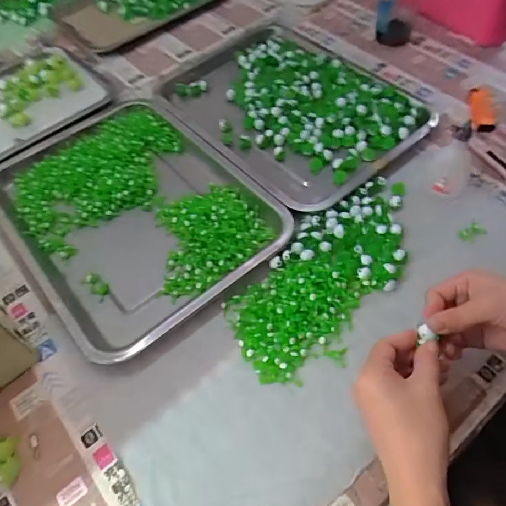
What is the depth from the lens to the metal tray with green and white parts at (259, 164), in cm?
61.0
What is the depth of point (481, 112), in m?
0.576
